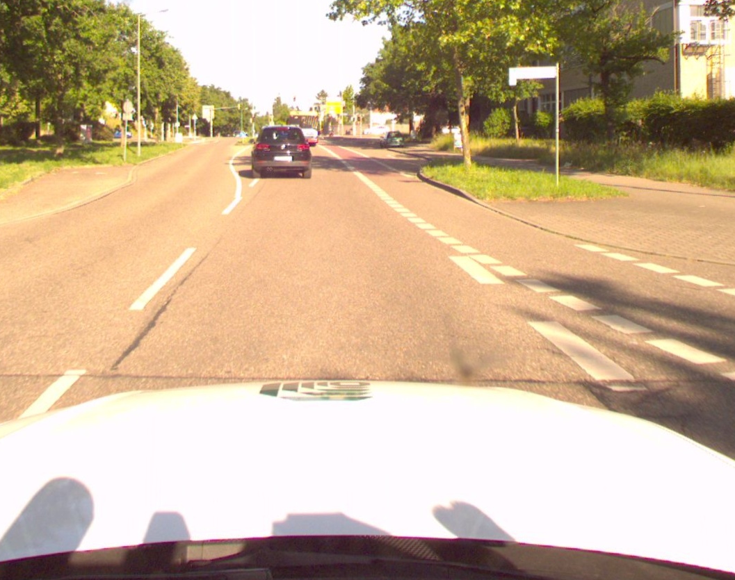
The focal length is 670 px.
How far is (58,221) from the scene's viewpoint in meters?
11.4

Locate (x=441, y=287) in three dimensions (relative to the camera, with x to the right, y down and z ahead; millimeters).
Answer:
(694, -48, 6854)

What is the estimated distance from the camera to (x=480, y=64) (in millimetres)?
22052

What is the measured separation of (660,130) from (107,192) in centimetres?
2293

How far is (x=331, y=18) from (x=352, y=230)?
37.1 feet

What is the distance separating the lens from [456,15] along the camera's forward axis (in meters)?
18.2

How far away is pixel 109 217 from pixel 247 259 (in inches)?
199

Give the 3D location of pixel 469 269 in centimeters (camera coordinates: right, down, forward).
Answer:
(109, -25, 774)

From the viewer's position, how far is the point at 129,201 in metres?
14.3

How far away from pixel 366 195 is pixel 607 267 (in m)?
8.27

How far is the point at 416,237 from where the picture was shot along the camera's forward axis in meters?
9.91

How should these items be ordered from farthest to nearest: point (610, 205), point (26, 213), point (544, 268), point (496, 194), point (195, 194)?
point (195, 194), point (496, 194), point (610, 205), point (26, 213), point (544, 268)

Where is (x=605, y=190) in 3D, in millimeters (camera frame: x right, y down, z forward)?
(5110, -2177, 15088)

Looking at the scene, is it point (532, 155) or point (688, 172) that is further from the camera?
point (532, 155)

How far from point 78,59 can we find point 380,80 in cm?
3696

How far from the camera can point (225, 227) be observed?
1058cm

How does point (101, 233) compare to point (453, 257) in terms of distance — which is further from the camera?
point (101, 233)

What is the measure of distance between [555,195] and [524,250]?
20.1ft

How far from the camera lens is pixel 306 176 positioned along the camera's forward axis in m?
20.2

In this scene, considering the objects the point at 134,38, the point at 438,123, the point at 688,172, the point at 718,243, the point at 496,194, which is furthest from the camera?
the point at 438,123

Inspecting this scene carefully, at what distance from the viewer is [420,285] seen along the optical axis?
6950 mm

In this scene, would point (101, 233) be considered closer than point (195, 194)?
Yes

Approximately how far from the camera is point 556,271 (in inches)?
306
